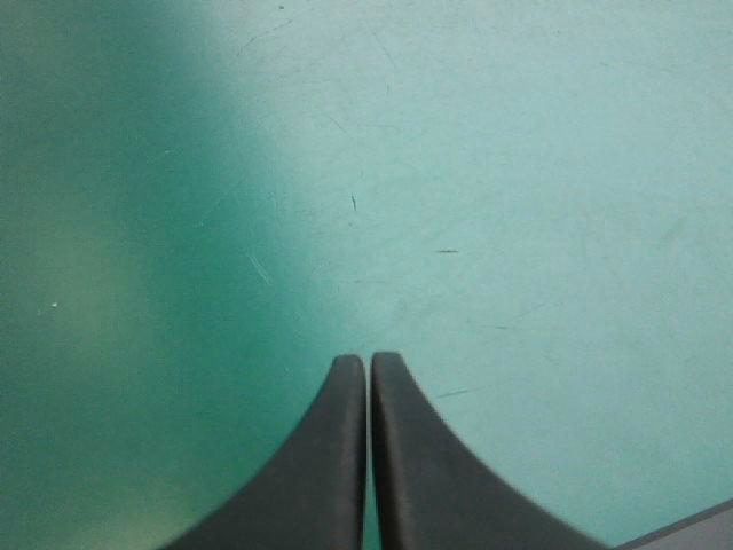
depth to the point at 355,364: 110 millimeters.
distance from camera to the point at 241,528: 62 millimeters.
viewer distance to the point at 478,383: 230 millimeters.
